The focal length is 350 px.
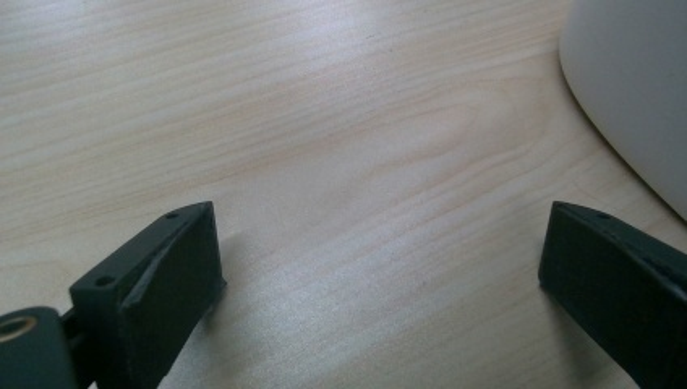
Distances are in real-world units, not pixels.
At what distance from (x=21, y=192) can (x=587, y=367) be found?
0.181 m

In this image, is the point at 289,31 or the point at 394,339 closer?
the point at 394,339

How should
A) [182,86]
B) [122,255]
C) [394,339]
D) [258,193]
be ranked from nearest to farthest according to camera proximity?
[122,255]
[394,339]
[258,193]
[182,86]

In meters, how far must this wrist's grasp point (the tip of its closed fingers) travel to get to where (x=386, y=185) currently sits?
0.013

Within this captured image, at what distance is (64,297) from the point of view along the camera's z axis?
0.334 feet

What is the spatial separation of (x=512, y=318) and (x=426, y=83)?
9.0cm

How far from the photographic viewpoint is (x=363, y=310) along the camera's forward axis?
10.1 cm

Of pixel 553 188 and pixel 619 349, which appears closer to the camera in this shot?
pixel 619 349

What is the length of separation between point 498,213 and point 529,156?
0.027 m

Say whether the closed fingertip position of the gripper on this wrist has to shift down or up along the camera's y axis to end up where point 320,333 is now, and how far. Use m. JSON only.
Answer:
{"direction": "down", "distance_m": 0.031}

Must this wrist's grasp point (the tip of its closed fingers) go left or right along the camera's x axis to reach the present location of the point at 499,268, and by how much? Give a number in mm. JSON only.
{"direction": "right", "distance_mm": 38}

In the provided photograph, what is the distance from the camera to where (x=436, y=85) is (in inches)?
5.47

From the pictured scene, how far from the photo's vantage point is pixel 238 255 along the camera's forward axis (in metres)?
0.108

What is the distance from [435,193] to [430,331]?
44mm

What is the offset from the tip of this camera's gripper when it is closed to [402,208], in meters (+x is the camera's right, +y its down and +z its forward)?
(0.010, -0.003, 0.001)

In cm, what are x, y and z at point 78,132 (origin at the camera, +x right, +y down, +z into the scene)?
(-9.8, -2.3, 12.8)

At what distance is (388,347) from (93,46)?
0.166 metres

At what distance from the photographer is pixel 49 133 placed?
12.8 cm

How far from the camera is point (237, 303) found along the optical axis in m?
0.101

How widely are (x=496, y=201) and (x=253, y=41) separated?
0.383 ft

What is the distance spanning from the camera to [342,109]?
133mm

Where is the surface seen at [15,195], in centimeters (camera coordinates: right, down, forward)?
(-11.0, 0.0, 11.7)

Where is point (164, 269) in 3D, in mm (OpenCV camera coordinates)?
(-34, 14, 66)

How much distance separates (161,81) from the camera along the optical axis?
0.139 meters

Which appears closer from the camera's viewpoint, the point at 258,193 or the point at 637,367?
the point at 637,367

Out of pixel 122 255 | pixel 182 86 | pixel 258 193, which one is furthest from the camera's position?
pixel 182 86

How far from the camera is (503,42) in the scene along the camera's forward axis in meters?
0.150
